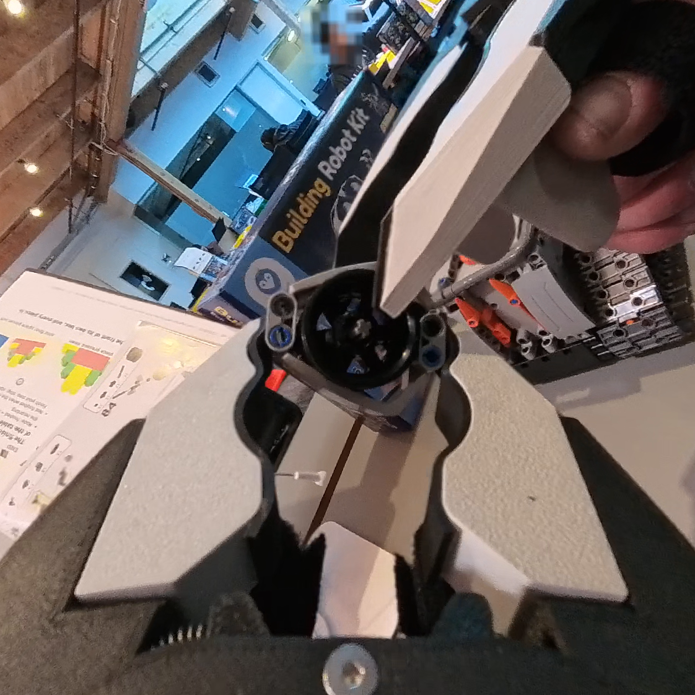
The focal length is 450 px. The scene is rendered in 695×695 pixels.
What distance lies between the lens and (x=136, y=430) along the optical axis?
0.289 ft

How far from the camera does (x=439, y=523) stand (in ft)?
0.229

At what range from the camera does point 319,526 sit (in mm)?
455

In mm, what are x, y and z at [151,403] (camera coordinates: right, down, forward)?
(-148, 43, 340)

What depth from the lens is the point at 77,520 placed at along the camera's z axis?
70mm

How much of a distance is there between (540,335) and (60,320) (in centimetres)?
40.7

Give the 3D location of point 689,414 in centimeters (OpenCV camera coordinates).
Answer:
(18.7, 3.7, 23.9)

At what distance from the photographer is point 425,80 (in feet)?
0.553

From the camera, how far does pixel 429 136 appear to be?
0.148 meters

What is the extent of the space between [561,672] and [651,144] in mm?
128

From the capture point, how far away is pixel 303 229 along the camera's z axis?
0.402m

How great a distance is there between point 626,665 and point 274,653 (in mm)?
42

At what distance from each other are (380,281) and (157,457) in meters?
0.063

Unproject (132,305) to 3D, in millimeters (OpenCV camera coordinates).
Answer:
(-192, -36, 406)

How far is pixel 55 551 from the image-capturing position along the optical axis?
0.066 meters

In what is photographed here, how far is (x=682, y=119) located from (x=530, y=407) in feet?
0.267

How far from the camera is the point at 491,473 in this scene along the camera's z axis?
0.077 metres
